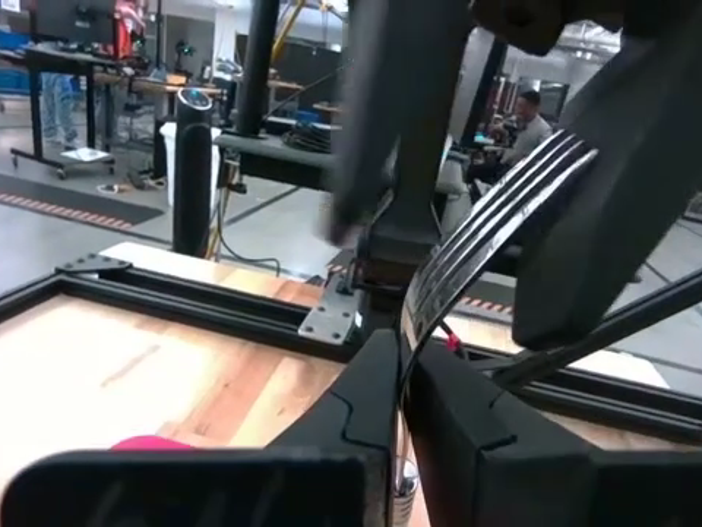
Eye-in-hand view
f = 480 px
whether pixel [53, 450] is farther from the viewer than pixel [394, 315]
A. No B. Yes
A.
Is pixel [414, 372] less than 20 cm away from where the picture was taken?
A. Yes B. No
A.
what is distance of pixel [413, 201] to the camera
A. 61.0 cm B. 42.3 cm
B.
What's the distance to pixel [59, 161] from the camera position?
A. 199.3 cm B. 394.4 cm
B.
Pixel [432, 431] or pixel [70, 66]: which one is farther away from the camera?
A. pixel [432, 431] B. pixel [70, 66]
B.
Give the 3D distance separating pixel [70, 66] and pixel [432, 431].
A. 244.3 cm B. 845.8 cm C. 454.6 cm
C.
